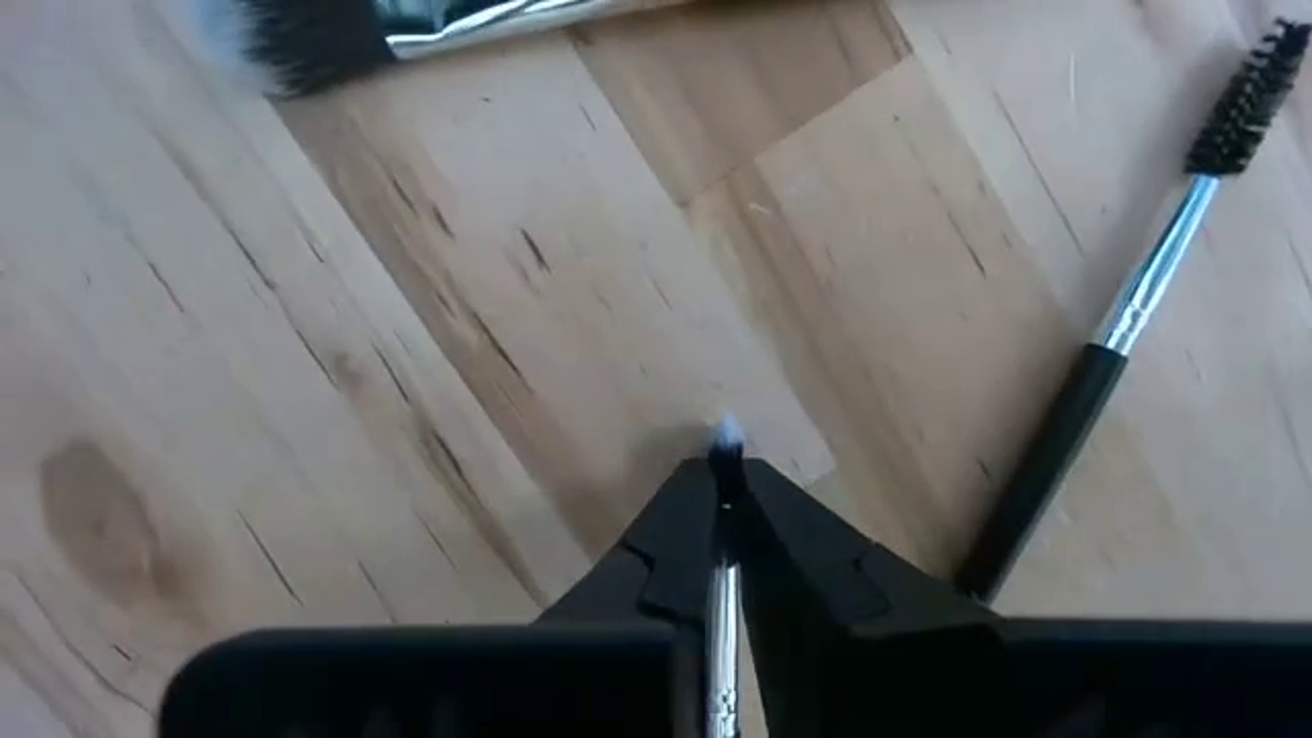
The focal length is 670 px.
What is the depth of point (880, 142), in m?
0.09
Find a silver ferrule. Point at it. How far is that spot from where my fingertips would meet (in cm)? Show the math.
Where the fingertips would meet: pixel (732, 484), depth ≈ 10.9 cm
Silver ferrule: pixel (1140, 294), depth ≈ 9.4 cm
Forward = object depth - fingertip depth = 9.4 - 10.9 = -1.5 cm
Right of the fingertips ≈ 5.7 cm
Down from the fingertips ≈ -2.9 cm
Total distance = √(forward² + right² + down²) = √((-1.5)² + 5.7² + (-2.9)²) = 6.6 cm
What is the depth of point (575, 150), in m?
0.09
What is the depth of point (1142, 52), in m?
0.09
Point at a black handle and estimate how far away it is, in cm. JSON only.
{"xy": [1099, 365], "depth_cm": 9.4}
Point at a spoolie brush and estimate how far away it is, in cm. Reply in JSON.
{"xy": [1222, 150], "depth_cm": 9.1}
